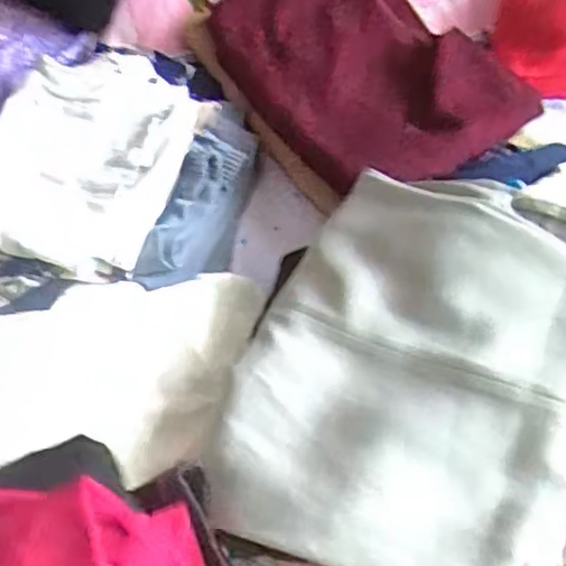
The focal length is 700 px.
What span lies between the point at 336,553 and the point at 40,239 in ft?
1.326

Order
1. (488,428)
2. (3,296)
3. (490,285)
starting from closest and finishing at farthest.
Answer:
1. (488,428)
2. (490,285)
3. (3,296)

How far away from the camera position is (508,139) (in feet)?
2.425

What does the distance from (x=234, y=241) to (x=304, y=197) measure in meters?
0.096

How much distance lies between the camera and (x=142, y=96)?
790 millimetres

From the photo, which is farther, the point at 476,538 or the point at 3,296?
the point at 3,296

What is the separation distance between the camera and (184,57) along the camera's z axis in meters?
0.862

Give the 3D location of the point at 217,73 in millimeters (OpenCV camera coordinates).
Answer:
(-79, -256, 848)

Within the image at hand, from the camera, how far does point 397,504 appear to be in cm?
47.2

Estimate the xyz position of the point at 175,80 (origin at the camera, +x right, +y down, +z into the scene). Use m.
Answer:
(-0.128, -0.242, 0.824)

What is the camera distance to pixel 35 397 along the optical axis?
0.608 metres

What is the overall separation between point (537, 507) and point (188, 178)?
1.517 ft

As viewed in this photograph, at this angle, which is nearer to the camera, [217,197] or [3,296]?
[3,296]

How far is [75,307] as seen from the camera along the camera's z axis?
672 millimetres

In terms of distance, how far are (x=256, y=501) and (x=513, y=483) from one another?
173 mm

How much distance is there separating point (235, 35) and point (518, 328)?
0.513 meters

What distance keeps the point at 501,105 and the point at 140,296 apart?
1.376 feet

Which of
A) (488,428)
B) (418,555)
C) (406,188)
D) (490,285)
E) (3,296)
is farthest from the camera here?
(3,296)

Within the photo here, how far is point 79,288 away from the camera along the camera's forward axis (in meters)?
0.673

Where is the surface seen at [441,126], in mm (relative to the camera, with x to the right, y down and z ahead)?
(160, -160, 720)

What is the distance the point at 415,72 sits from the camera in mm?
773

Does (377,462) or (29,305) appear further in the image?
(29,305)

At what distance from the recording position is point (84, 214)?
0.693 metres
